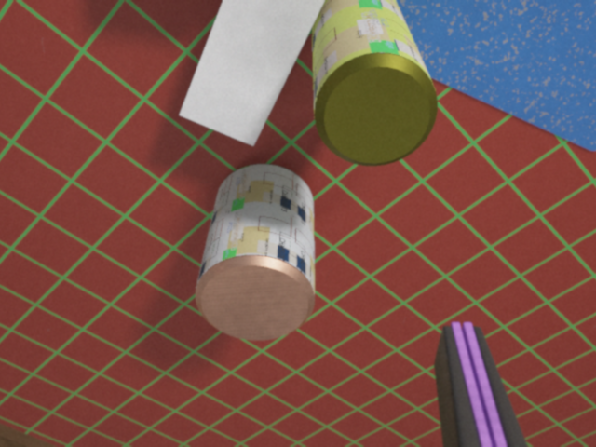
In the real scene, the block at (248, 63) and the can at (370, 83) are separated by 107 millimetres, point to point.
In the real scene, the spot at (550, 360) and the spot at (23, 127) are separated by 514 millimetres, point to point.
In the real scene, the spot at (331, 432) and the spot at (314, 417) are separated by 36 millimetres, point to point.
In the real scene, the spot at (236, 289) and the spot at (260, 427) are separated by 344 millimetres, point to point.
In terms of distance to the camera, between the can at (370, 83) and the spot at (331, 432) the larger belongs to the spot at (331, 432).
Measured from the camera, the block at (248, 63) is 306 millimetres away.
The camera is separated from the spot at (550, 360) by 540 millimetres.
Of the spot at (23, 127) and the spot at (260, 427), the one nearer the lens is the spot at (23, 127).
